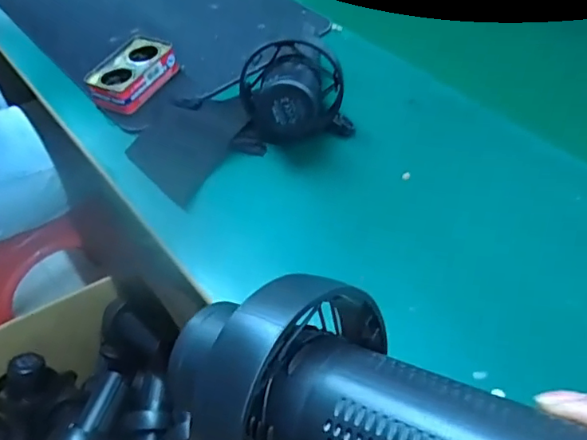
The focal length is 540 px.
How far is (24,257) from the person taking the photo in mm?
930

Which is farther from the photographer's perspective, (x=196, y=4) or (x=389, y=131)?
(x=196, y=4)

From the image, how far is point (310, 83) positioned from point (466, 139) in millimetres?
164

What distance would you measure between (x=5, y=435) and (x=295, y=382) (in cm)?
90.6

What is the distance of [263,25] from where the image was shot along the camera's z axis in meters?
0.679

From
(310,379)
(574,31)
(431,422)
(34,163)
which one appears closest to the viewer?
(431,422)

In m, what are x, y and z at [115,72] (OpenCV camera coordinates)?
(-0.201, -0.166, 0.607)

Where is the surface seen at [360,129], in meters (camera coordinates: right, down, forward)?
(0.069, -0.093, 0.550)

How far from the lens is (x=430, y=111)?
556mm

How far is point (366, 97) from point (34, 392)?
2.348ft

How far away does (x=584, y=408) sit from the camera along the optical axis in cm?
17.0

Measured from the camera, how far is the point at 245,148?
0.535m

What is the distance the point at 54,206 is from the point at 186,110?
0.405 m

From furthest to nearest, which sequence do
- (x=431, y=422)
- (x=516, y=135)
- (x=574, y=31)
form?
(x=574, y=31), (x=516, y=135), (x=431, y=422)

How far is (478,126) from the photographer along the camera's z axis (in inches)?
21.21

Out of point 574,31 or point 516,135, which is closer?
point 516,135

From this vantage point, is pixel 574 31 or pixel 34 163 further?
pixel 574 31

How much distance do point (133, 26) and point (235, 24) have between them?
0.140m

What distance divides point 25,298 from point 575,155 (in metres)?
1.440

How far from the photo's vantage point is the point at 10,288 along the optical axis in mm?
926

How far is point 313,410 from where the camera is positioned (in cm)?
19.2

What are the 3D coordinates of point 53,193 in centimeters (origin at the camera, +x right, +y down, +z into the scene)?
(-37.3, -4.2, 83.9)

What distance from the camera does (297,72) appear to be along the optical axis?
0.508m
